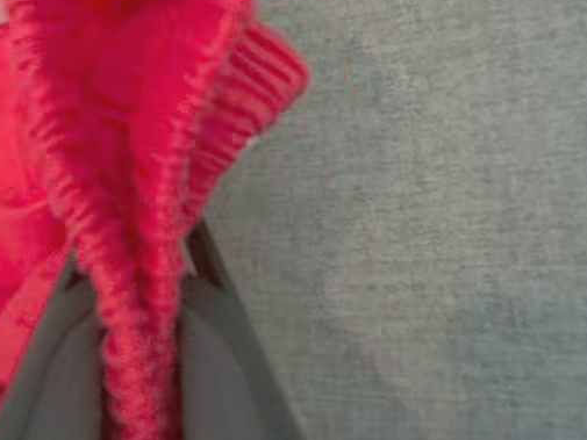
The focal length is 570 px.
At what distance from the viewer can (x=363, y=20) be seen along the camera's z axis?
0.131m

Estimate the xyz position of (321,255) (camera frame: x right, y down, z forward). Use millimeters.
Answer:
(5, 7, 128)

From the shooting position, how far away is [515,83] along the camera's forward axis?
12.6cm

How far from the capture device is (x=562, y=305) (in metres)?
0.122

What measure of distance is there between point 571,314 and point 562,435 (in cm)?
2.1

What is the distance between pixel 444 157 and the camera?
4.97 inches

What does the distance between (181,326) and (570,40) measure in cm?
9.6

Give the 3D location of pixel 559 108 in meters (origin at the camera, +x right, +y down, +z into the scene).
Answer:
(0.049, -0.022, 0.124)

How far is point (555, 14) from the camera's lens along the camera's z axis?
12.6cm

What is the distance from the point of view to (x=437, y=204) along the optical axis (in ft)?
0.413

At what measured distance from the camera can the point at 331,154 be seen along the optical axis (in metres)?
0.129

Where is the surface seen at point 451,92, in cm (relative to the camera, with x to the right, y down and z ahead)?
(3.1, -2.6, 12.7)

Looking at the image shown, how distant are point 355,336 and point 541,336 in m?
0.032

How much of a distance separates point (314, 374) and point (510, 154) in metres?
0.058

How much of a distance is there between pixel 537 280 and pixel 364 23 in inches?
2.38

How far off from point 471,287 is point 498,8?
0.056m

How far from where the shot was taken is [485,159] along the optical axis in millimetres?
125

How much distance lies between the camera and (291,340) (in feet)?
0.420
